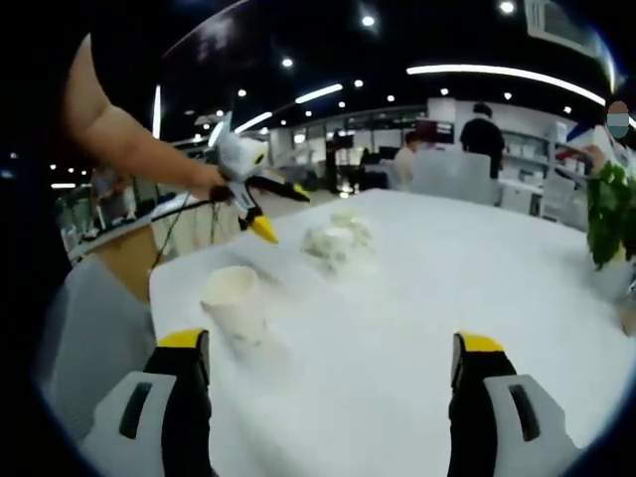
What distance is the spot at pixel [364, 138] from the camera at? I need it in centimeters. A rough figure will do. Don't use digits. Four hundred eighty-four centimetres.
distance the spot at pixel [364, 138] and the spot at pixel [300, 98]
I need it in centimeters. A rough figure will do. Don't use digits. One hundred eighty-eight centimetres.
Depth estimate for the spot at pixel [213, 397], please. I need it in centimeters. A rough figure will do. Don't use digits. Sixteen centimetres.
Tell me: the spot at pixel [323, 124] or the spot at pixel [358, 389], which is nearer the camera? The spot at pixel [358, 389].
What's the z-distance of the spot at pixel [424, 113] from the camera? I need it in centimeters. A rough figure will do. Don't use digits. Three hundred ninety-eight centimetres.
